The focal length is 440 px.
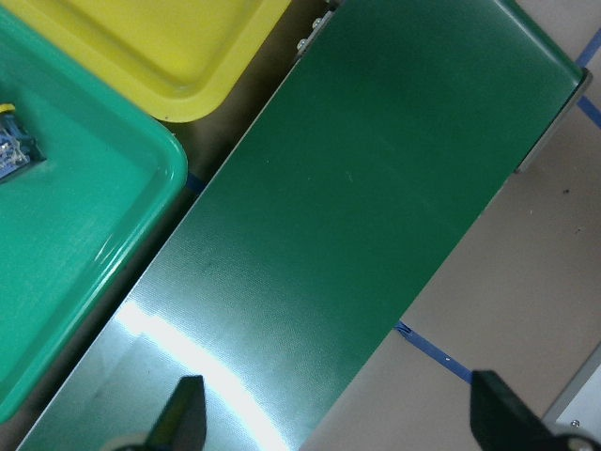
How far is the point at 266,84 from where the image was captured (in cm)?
31.2

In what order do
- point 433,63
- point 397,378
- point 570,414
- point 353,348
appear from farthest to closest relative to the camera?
point 570,414, point 397,378, point 353,348, point 433,63

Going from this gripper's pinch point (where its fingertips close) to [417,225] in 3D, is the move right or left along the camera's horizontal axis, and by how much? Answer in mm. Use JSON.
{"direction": "right", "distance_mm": 61}

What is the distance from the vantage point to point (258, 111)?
1.032ft

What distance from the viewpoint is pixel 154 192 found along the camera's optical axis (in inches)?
11.49

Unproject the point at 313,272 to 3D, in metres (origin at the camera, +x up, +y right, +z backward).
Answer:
(-0.029, 0.007, -0.273)

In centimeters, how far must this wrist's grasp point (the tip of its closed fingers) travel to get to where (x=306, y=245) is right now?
11.8

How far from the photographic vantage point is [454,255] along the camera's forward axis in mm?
359

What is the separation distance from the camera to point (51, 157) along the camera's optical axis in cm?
29.3

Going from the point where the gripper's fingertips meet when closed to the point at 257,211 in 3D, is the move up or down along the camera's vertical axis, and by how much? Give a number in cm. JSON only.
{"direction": "up", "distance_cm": 6.6}

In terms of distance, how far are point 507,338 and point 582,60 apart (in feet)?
0.782

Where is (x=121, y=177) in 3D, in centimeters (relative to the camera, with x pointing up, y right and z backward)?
(3.4, -12.5, -30.3)

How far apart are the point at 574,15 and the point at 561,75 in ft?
0.354

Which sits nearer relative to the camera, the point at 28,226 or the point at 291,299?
the point at 291,299

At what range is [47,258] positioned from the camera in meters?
0.306

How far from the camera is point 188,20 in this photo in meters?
0.294

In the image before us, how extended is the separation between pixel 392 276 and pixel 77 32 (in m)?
0.248

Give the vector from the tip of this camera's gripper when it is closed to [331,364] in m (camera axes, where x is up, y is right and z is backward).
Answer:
(-0.033, 0.007, -0.125)

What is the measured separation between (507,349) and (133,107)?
35.7 centimetres

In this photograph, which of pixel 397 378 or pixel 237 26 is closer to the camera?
pixel 237 26

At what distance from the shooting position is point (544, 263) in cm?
37.4

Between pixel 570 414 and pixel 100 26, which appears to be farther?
pixel 570 414

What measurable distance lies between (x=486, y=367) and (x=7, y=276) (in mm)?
388

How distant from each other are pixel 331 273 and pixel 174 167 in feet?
0.399

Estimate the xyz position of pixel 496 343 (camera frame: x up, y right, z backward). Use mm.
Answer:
(-103, 169, -381)

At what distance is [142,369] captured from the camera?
267 mm

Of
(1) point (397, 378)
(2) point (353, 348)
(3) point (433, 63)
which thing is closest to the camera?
(3) point (433, 63)
